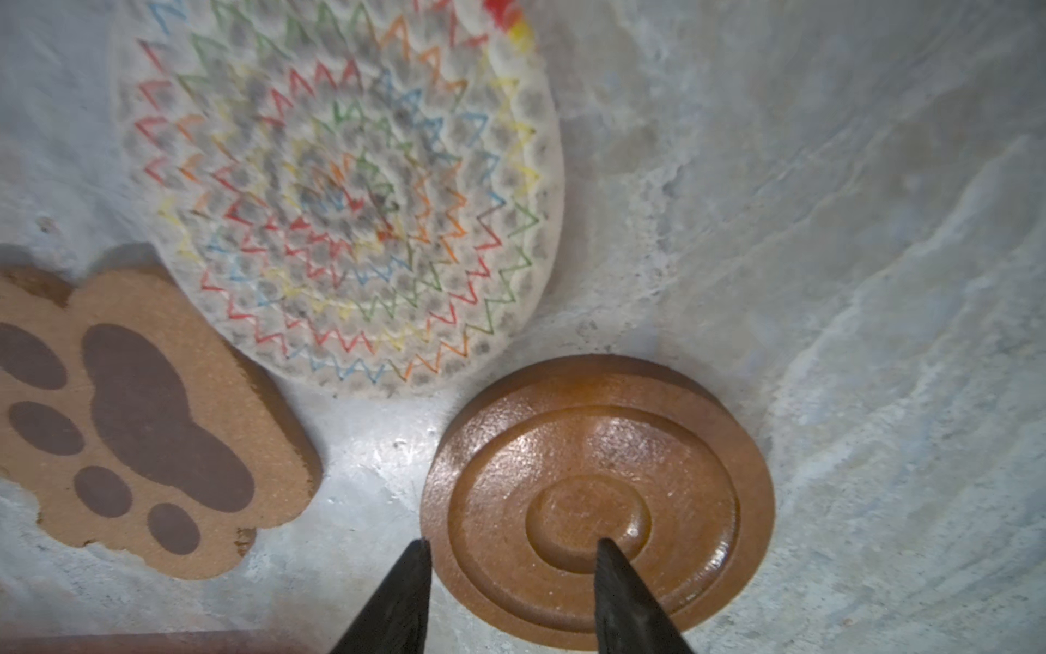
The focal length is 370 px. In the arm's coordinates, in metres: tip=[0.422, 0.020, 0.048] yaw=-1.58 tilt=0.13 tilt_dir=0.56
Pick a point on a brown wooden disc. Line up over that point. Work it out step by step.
Brown wooden disc: pixel (594, 453)
Spot straight below the gripper: (515, 488)
Offset right in the picture ≈ 0.024 m
Offset up in the picture ≈ 0.014 m
Picture right, in the arm's axes = (cos(yaw), sin(yaw)) = (cos(-1.58), sin(-1.58)) = (-0.009, -1.000)
Picture up, in the arm's axes = (-sin(yaw), cos(yaw)) = (1.000, -0.009)
Move = offset right × picture right + offset up × picture up = 0.024 × (-0.009, -1.000) + 0.014 × (1.000, -0.009) = (0.014, -0.024) m
New position = tip + move = (0.422, 0.020) + (0.014, -0.024) = (0.436, -0.004) m
Distance to move = √(0.014² + (-0.024)²) = 0.028 m
Lined up before the move (within 0.02 m)? 0.028 ≥ 0.02, so no
